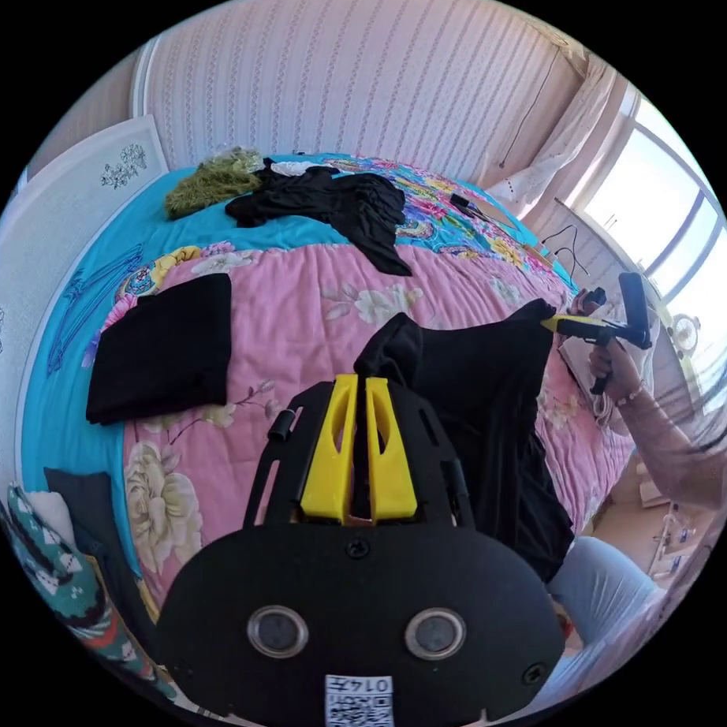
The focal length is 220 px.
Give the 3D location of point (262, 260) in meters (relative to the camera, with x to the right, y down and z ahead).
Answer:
(-0.213, -0.219, 0.416)

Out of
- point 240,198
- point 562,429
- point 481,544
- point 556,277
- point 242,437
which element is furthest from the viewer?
point 556,277

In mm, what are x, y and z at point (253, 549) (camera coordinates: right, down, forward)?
(-29, 48, 41)

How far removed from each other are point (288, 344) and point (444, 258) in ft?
1.67

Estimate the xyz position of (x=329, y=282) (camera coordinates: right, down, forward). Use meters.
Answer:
(-0.068, -0.159, 0.419)

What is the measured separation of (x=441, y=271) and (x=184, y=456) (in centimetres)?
64.1

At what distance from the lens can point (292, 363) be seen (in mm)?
325

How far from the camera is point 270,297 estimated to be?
371 millimetres

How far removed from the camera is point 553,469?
32.6 cm

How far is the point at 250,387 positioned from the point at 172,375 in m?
0.11

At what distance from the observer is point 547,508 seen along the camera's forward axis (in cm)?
26.8

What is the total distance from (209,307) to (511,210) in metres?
2.15

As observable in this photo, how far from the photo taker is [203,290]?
0.30m

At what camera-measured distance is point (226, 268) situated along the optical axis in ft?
1.26

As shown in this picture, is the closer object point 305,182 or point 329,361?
point 329,361

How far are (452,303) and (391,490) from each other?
481 mm

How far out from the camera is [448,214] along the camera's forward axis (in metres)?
0.77

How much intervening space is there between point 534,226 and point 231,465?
7.801 feet

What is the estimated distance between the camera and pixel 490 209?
1.03 meters

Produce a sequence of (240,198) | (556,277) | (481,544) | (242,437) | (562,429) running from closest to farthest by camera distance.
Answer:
(481,544)
(242,437)
(562,429)
(240,198)
(556,277)

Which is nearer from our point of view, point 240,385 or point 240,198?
point 240,385

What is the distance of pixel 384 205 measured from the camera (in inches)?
24.39
